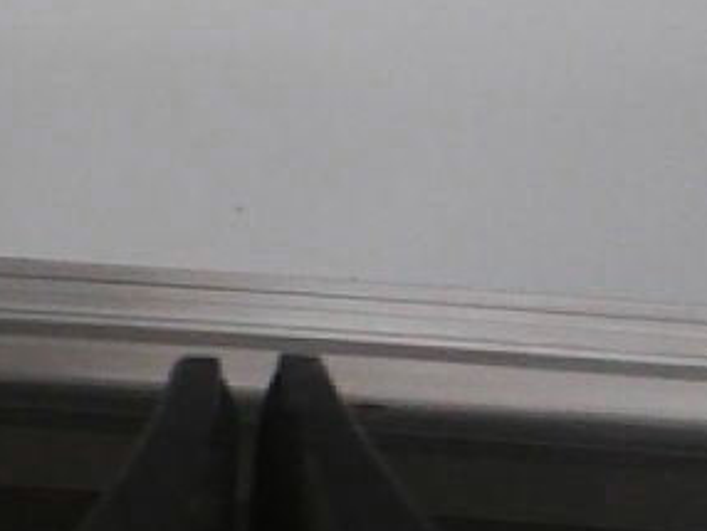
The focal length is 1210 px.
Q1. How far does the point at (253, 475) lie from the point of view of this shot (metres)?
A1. Roughly 0.113 metres from the viewpoint.

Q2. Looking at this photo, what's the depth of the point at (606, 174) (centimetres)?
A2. I'd estimate 19.0 centimetres.

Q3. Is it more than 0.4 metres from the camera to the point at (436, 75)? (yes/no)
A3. No

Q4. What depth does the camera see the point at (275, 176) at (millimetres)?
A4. Close to 188 millimetres.

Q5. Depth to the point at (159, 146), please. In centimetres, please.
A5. Approximately 18.7 centimetres.

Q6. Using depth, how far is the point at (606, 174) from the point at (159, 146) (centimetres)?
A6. That's roughly 6.9 centimetres.

